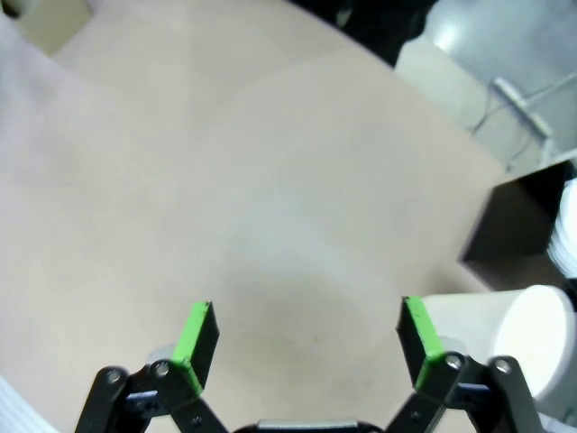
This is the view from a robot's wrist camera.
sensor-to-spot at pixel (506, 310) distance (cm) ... 18.1
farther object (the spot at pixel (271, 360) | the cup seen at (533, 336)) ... spot at pixel (271, 360)
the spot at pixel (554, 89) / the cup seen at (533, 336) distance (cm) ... 239.6
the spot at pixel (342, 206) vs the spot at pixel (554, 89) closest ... spot at pixel (342, 206)
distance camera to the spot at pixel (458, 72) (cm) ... 147.9
